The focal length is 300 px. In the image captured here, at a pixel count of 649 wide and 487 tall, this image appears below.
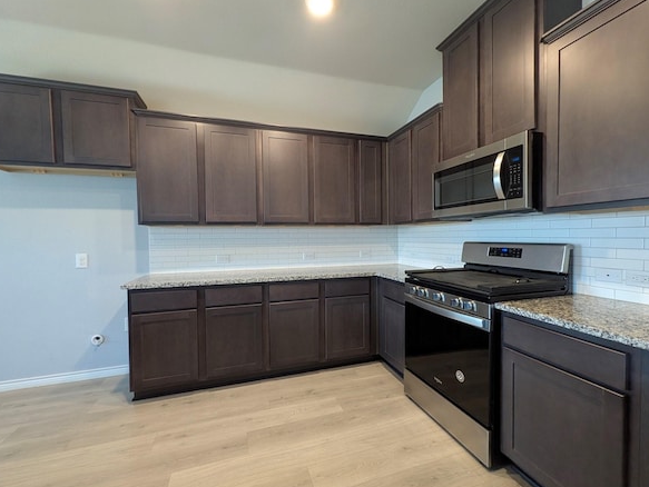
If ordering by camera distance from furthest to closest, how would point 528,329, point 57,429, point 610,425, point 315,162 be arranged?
point 315,162 → point 57,429 → point 528,329 → point 610,425

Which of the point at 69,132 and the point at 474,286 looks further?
the point at 69,132

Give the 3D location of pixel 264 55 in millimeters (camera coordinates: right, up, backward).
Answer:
(-510, 1602, -2568)

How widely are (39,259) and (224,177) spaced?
5.80 ft

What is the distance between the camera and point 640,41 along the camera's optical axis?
1256 millimetres

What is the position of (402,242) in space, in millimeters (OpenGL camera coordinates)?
(963, 6, -3721)

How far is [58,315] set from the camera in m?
2.73

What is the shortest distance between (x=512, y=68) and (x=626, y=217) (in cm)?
103

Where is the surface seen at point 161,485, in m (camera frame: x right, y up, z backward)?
(-0.86, -1.28, -1.59)

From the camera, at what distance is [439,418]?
203 centimetres

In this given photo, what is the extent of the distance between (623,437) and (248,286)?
7.80 ft

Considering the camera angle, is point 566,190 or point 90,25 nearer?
point 566,190

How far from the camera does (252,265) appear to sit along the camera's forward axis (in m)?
3.24

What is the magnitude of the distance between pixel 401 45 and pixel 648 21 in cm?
160

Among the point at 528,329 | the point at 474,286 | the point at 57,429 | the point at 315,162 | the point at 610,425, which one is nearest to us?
the point at 610,425

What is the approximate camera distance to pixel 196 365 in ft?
8.27

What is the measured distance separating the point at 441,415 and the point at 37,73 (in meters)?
4.01

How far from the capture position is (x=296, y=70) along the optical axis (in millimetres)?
2789

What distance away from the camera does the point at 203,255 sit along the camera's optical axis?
10.1 ft

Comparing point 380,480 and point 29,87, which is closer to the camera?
point 380,480

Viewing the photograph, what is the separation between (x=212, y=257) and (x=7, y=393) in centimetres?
201

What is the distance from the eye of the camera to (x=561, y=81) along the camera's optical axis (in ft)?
5.10

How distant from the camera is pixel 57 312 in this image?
273cm
